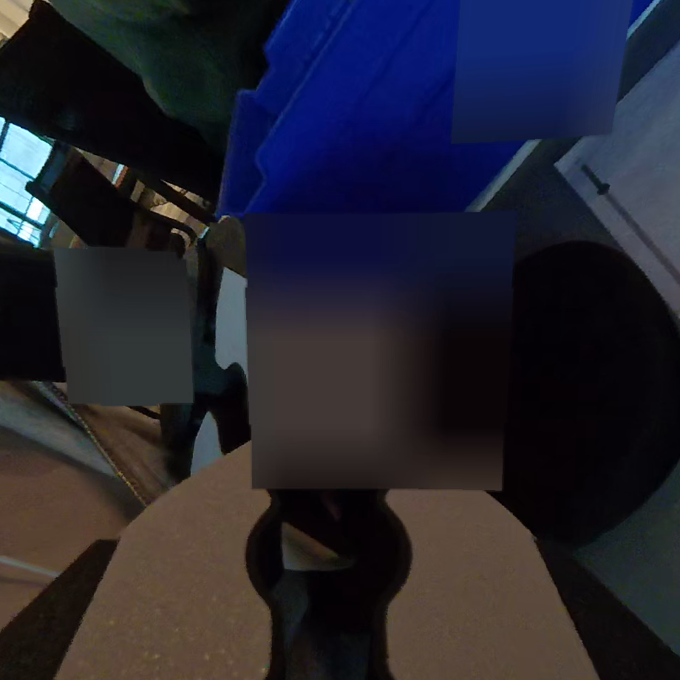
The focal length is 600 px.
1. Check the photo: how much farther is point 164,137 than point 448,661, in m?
0.935 metres
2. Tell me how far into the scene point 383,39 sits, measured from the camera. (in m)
0.283 metres
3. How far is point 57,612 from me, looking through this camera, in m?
0.073 metres
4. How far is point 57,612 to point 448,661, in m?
0.052 metres
